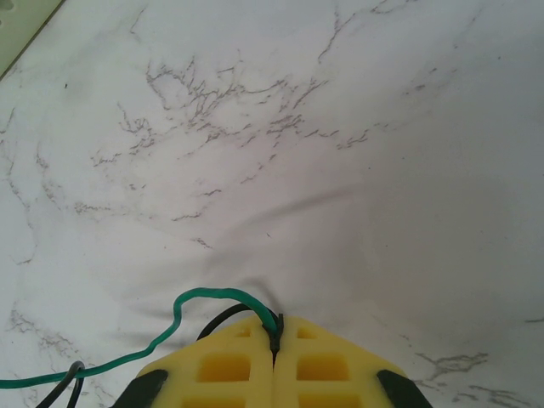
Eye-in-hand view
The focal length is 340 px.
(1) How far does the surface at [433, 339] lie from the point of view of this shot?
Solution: 0.097 m
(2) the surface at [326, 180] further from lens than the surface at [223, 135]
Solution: no
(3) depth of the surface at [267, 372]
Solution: 0.064 m
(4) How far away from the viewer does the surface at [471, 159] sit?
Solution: 0.094 m
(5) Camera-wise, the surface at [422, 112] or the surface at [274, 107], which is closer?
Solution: the surface at [422, 112]
